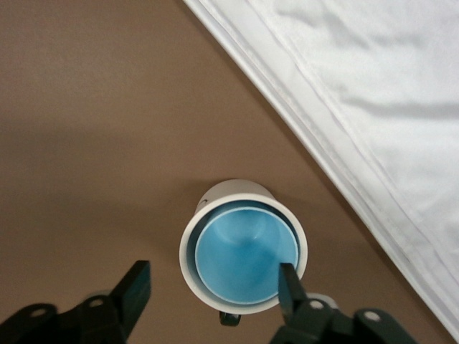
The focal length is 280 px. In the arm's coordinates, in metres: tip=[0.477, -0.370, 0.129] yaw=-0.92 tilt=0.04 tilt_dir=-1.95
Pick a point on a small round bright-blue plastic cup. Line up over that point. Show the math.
Small round bright-blue plastic cup: at (244, 254)
Spot straight below the gripper: (219, 224)
Error right in the picture ~ 0.024 m
Error up in the picture ~ -0.026 m
Picture right, in the arm's axes = (cos(yaw), sin(yaw)) = (cos(-0.92), sin(-0.92)) = (0.606, -0.796)
Picture up, in the arm's axes = (-sin(yaw), cos(yaw)) = (0.796, 0.606)
Move = error right * picture right + error up * picture up = 0.024 * (0.606, -0.796) + (-0.026) * (0.796, 0.606) = (-0.006, -0.035) m
Goal = tip + move = (0.477, -0.370) + (-0.006, -0.035) = (0.471, -0.405) m
Distance to move = sqrt((-0.006)**2 + (-0.035)**2) = 0.036 m
Lined up before moving (within 0.02 m)? 0.036 >= 0.02, so no
